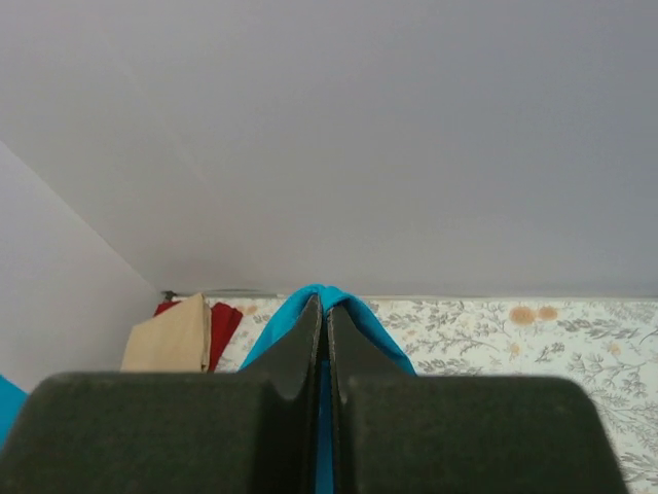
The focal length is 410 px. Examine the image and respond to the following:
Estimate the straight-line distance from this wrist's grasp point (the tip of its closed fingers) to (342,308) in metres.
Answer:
0.020

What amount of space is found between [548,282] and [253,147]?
1.808ft

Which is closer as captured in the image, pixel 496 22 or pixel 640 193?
pixel 496 22

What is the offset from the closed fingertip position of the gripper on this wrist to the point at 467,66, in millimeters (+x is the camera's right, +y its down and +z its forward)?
(163, -236, 322)

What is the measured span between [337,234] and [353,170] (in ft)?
0.507

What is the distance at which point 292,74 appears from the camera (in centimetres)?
54.2

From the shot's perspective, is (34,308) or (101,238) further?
(101,238)

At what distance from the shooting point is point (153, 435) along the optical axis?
0.031m

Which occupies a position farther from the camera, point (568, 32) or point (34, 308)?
point (34, 308)

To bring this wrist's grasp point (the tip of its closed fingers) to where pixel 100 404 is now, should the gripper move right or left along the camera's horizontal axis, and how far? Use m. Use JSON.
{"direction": "left", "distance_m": 0.017}

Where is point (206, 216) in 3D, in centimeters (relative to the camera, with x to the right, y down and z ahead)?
(-25.2, -7.1, 82.4)

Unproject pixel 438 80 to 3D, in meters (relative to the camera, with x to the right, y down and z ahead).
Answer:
(0.134, -0.209, 0.492)

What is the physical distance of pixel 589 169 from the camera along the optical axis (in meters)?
0.523

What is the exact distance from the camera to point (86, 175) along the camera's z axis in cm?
82.2

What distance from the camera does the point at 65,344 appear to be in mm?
876

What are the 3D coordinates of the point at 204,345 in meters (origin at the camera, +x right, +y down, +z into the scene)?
(-0.267, 0.200, 0.860)

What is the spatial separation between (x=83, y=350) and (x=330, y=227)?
64.5 cm

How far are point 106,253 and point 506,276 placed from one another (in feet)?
2.971

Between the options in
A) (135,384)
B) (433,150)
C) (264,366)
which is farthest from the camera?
(433,150)

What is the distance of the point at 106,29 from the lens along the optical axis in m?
0.567

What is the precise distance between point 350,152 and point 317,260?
0.283m

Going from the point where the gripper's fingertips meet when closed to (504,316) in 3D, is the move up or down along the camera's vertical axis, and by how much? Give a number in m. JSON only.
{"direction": "down", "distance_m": 0.095}

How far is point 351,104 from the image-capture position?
0.551 metres

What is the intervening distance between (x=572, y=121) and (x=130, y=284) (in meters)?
1.013

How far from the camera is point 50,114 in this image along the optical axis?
71.9 centimetres

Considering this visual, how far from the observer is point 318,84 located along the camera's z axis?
0.543 metres

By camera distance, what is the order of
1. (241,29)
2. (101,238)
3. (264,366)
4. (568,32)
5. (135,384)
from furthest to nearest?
(101,238) → (241,29) → (568,32) → (264,366) → (135,384)
